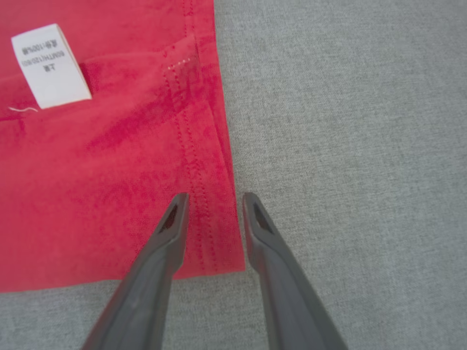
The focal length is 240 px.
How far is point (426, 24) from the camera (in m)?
0.154
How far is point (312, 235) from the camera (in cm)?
11.3
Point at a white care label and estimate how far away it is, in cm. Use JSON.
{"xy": [49, 67], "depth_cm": 10.9}
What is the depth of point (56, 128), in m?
0.120
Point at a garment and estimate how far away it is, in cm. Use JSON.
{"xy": [47, 185], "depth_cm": 11.6}
